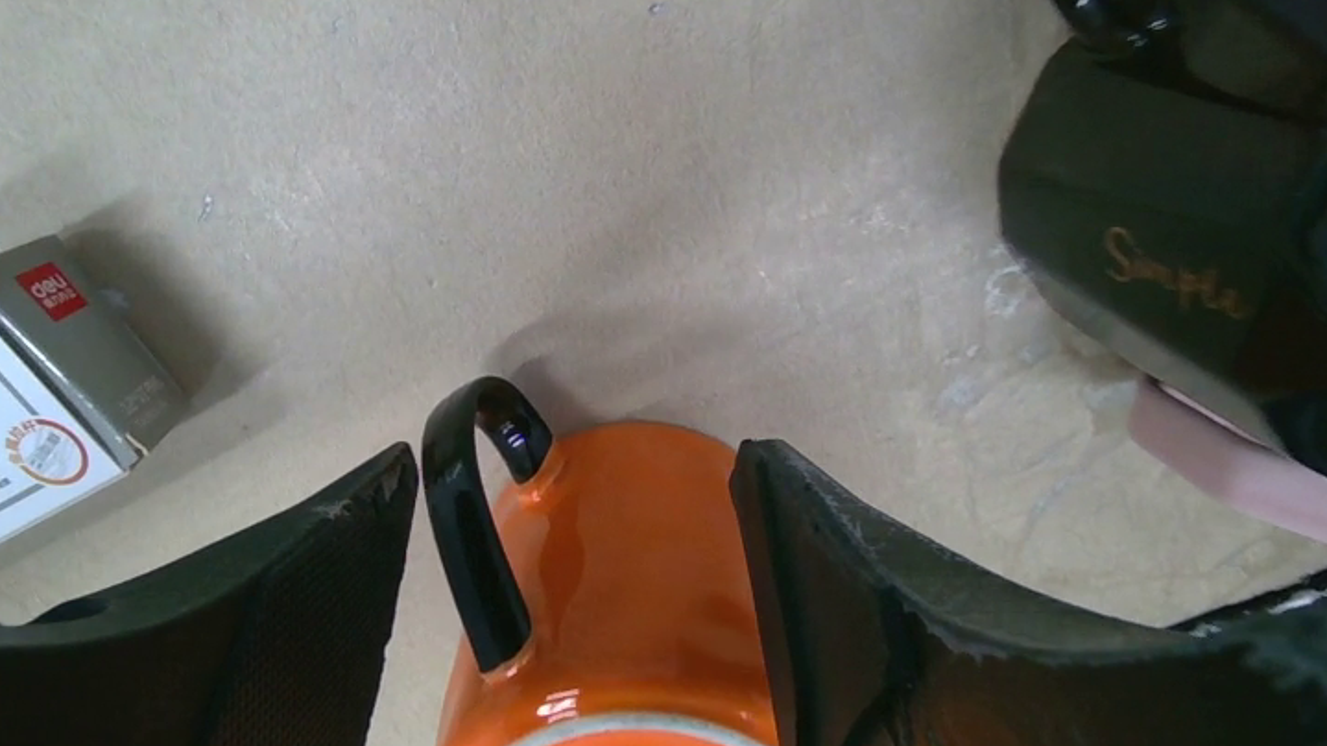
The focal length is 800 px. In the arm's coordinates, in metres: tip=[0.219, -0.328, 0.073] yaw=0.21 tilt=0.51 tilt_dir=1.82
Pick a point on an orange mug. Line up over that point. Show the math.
Orange mug: pixel (608, 667)
Where the gripper would land: (607, 348)
Gap right in the image ≈ 0.003 m
Gap up in the image ≈ -0.032 m
Image right, in the arm's axes = (cos(yaw), sin(yaw)) = (cos(0.21), sin(0.21)) = (0.978, 0.208)
Image up, in the arm's axes = (-sin(yaw), cos(yaw)) = (-0.208, 0.978)
Move = gap right · image right + gap up · image up = 0.003 · (0.978, 0.208) + (-0.032) · (-0.208, 0.978) = (0.010, -0.031) m
Target = tip + move = (0.219, -0.328) + (0.010, -0.031) = (0.229, -0.359) m
Distance to move = √(0.010² + (-0.031)²) = 0.033 m
Lined up before the move (within 0.02 m)? 0.033 ≥ 0.02, so no
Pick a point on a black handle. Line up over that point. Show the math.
Black handle: pixel (504, 403)
Where the gripper would land: (607, 348)
Gap right in the image ≈ -0.024 m
Gap up in the image ≈ -0.009 m
Image right, in the arm's axes = (cos(yaw), sin(yaw)) = (cos(0.21), sin(0.21)) = (0.978, 0.208)
Image up, in the arm's axes = (-sin(yaw), cos(yaw)) = (-0.208, 0.978)
Move = gap right · image right + gap up · image up = -0.024 · (0.978, 0.208) + (-0.009) · (-0.208, 0.978) = (-0.022, -0.014) m
Target = tip + move = (0.219, -0.328) + (-0.022, -0.014) = (0.197, -0.342) m
Distance to move = √((-0.022)² + (-0.014)²) = 0.026 m
Lined up before the move (within 0.02 m)? 0.026 ≥ 0.02, so no
